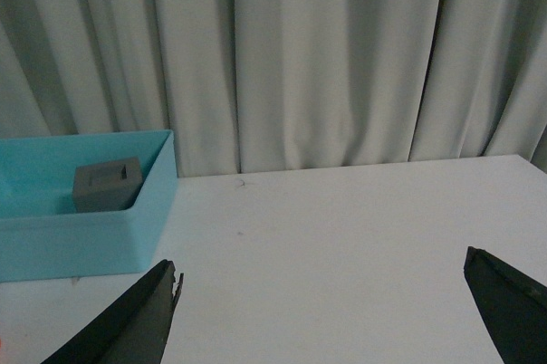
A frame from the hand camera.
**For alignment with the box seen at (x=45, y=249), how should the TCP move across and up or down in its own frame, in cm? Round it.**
left 28 cm and down 21 cm

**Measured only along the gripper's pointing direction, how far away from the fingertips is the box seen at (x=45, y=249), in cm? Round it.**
25 cm

